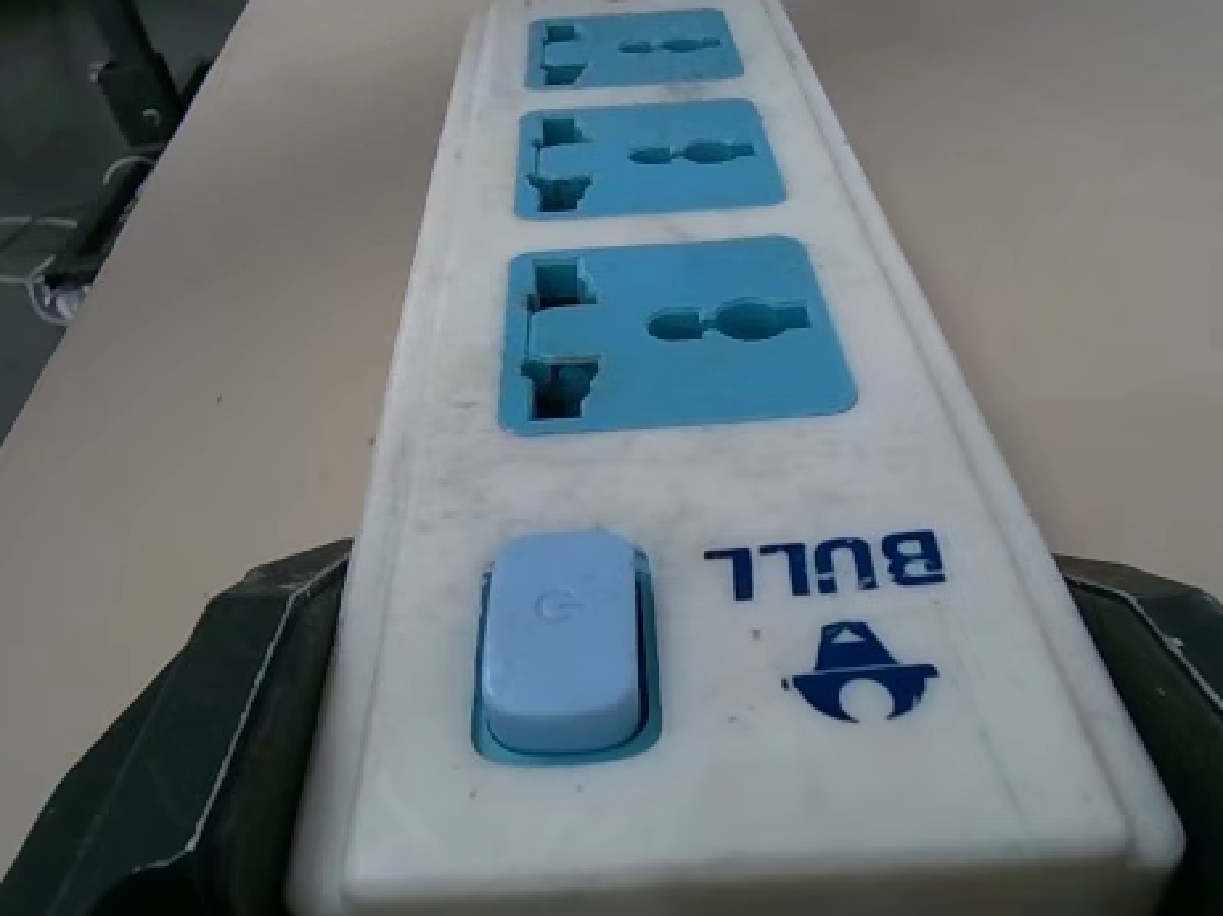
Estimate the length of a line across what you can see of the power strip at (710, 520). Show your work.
True size ≈ 5.8 cm
Endpoints: (377, 452), (1064, 593)
Size in the image = √((1064 - 377)² + (593 - 452)²) = 701 px
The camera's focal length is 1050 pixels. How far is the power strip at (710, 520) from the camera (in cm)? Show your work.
Depth = focal length × true size / size in the image = 1050 × 5.8 / 701 = 8.7 cm
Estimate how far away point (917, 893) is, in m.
0.06
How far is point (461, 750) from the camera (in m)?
0.07
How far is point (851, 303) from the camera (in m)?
0.11
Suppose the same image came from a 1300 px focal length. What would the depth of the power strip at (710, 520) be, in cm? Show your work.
Depth = focal length × true size / size in the image = 1300 × 5.8 / 701 = 10.8 cm
